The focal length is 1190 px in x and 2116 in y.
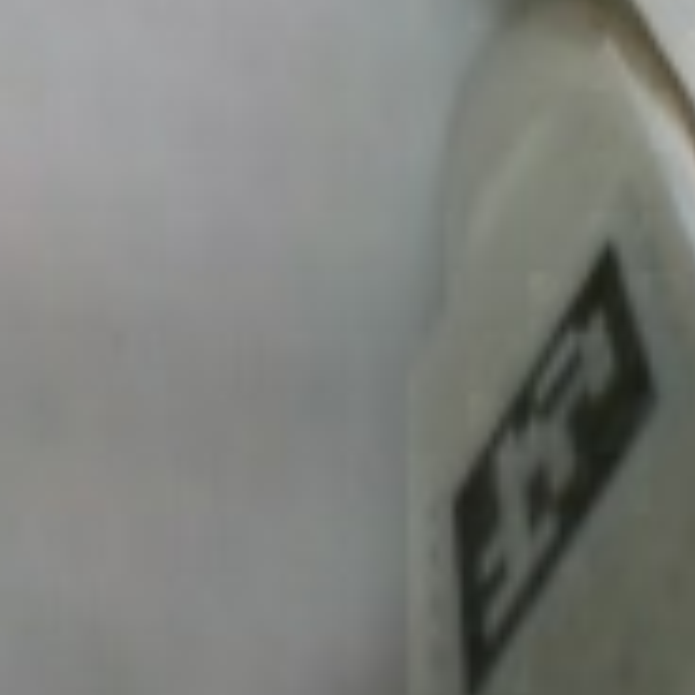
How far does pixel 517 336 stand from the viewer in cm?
11.3

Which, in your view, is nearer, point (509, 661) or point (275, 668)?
point (509, 661)

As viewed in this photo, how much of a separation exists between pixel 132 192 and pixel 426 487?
6.1 centimetres

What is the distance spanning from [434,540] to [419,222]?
54mm

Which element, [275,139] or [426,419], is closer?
[426,419]

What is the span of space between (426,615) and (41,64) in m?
0.078

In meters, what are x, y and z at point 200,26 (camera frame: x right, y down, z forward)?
(-0.019, -0.023, 0.158)

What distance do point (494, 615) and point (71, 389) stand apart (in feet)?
0.293

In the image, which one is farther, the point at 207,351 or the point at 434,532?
the point at 207,351

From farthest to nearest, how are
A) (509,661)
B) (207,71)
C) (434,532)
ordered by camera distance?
(207,71) → (434,532) → (509,661)

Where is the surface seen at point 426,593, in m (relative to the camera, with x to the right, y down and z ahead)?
(0.007, 0.012, 0.108)

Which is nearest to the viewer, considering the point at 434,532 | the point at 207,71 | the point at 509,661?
the point at 509,661

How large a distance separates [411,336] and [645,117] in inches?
2.04

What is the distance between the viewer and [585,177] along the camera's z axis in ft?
0.378

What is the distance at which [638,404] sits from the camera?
0.088m

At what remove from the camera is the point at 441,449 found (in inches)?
4.65

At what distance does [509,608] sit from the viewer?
9.3cm

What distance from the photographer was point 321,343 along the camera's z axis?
166 mm

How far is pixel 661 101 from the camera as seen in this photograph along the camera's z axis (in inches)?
5.21

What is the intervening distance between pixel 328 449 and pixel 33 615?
4.3 centimetres

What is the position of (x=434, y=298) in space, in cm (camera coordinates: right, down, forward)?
(1.2, -0.4, 16.4)

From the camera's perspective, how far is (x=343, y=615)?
0.175 m

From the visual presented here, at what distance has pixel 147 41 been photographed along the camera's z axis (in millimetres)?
158
